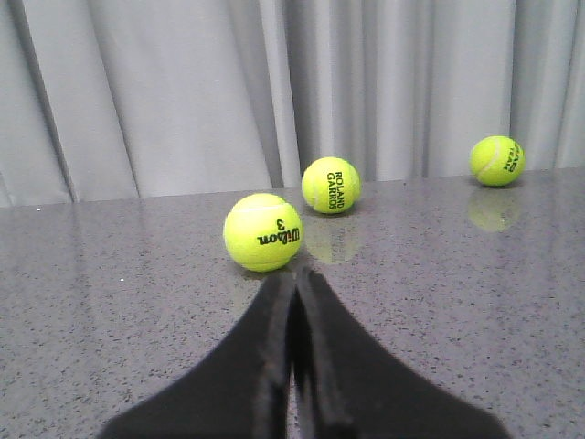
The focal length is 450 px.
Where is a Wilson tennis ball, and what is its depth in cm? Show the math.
Position in the image: (262, 226)
Edges: (234, 260), (290, 204)
Size in pixels = √((290 − 234)² + (260 − 204)²) = 79 px
Real size ≈ 6.6 cm
Depth = focal length × real size / size in pixels = 450 × 6.6 / 79 = 37.6 cm
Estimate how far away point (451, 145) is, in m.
0.662
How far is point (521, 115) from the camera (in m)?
0.659
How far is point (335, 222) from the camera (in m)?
0.504
